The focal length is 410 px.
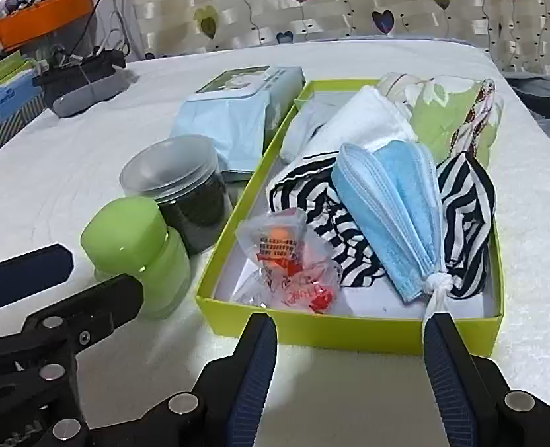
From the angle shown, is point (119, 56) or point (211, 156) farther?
point (119, 56)

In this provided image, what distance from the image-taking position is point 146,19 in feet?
2.352

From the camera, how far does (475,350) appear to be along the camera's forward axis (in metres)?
0.169

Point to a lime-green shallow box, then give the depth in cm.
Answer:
(350,331), 18.3 cm

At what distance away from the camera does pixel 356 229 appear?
0.216 meters

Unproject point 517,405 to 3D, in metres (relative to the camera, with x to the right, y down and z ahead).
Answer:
(0.047, 0.038, 0.066)

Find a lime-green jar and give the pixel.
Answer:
[138,248]

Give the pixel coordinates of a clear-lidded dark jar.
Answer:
(178,189)

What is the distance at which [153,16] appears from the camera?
71.4cm

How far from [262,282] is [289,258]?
0.091 feet

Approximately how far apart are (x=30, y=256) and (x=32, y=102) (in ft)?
2.223

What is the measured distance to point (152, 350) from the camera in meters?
0.223

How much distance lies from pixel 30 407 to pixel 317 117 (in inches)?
9.93

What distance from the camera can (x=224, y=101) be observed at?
30.9 centimetres

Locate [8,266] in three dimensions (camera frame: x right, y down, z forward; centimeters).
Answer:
(-12.0, 1.9, 15.2)

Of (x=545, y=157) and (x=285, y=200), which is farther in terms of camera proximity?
(x=545, y=157)

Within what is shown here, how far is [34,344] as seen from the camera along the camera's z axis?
101 millimetres

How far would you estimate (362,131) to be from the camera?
237 mm

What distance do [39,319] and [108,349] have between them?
125 millimetres

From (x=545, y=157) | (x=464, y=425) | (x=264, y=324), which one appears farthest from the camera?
(x=545, y=157)

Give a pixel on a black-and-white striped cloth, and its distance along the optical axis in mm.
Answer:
[465,202], 189 mm
